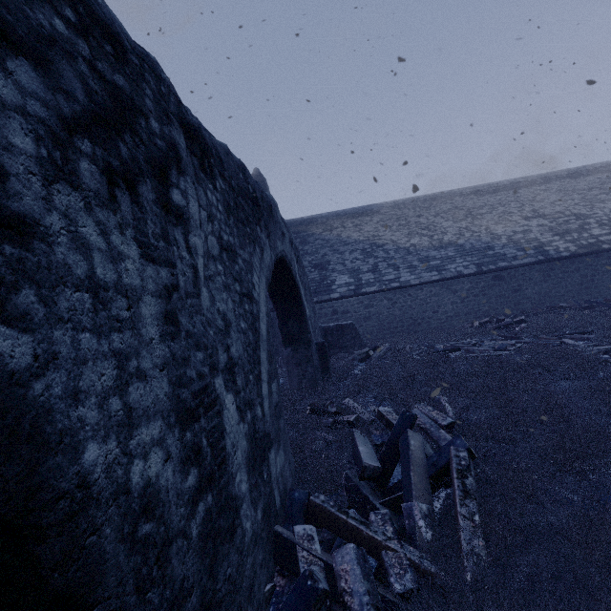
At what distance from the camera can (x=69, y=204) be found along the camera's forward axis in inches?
43.3

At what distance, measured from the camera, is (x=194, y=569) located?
4.58ft

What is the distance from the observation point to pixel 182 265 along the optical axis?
189cm

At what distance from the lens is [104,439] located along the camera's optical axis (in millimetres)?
1041

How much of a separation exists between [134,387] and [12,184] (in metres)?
0.79

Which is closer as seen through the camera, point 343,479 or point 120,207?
point 120,207

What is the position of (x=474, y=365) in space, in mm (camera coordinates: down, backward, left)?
(1428, -7312, -4033)

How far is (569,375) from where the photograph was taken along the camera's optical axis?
6.45m

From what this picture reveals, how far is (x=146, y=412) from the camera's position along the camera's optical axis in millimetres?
1288

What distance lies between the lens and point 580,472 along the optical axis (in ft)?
10.8

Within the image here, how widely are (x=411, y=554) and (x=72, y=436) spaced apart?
2756 mm

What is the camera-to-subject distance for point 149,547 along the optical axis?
44.6 inches

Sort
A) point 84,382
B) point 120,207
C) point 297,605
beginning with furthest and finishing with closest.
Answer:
1. point 297,605
2. point 120,207
3. point 84,382

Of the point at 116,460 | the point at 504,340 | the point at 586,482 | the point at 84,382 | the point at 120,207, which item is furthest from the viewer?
the point at 504,340

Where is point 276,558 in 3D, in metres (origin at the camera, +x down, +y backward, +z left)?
(2.13, -2.57, 0.24)

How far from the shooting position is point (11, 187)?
887mm

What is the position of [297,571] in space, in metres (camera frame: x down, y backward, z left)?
(2.15, -2.47, 0.07)

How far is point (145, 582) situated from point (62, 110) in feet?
5.71

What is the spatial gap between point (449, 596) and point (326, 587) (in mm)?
834

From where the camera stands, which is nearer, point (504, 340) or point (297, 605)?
point (297, 605)

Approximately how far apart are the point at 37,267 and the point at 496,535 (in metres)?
3.68

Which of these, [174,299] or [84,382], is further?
[174,299]

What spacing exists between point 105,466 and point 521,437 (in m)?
4.68
